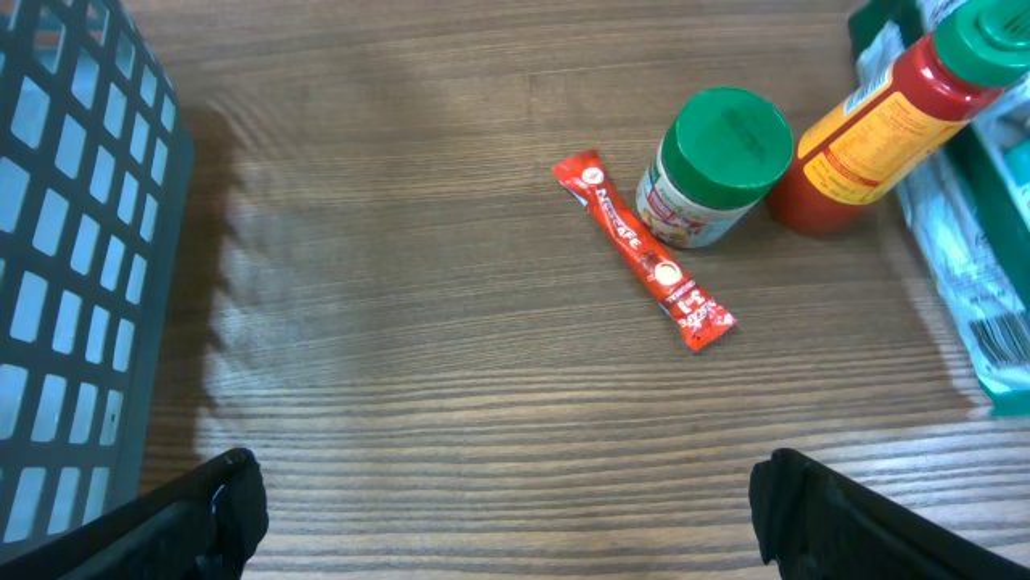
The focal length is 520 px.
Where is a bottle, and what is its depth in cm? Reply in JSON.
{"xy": [945, 79], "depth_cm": 23.5}
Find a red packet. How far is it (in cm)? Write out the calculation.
Location: (702, 316)
Opposite edges: (567, 158), (715, 337)
Apparent span = √((715 - 567)² + (337 - 158)²) = 232 px
Physical span ≈ 15.4 cm
Depth = focal length × physical span / apparent span = 520 × 15.4 / 232 = 34.5 cm
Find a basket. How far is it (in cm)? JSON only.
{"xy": [94, 137], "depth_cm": 24.1}
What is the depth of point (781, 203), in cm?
34.6
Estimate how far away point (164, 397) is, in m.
0.311
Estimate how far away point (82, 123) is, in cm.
23.4
